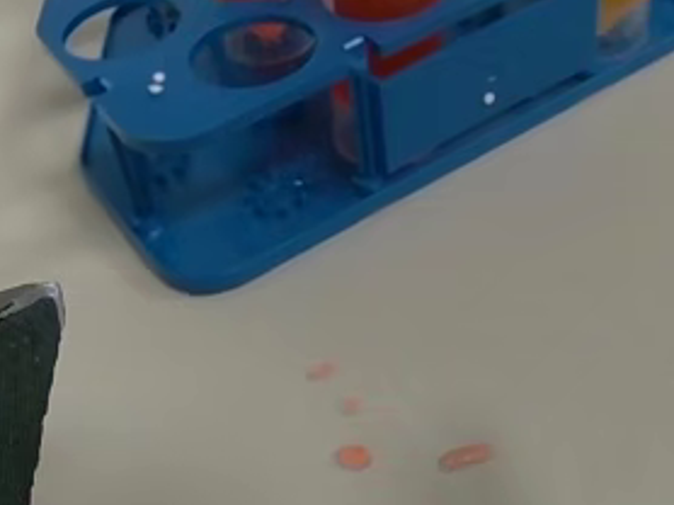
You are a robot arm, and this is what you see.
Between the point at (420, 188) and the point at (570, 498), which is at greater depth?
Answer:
the point at (420, 188)
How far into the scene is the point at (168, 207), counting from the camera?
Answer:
0.231 metres
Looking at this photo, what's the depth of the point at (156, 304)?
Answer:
0.217 metres
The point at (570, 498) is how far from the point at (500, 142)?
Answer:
0.105 metres
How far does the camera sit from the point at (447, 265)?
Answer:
0.216 metres
